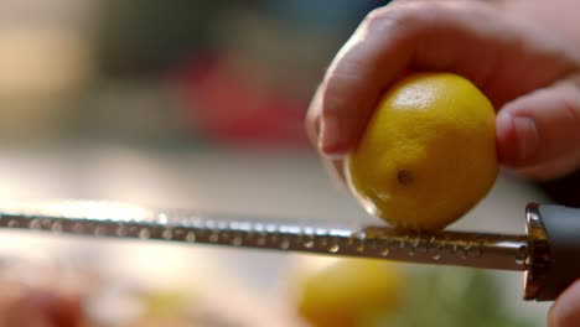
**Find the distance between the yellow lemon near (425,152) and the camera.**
18.0 inches

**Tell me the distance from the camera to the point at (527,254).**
17.2 inches

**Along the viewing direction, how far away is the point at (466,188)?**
18.4 inches

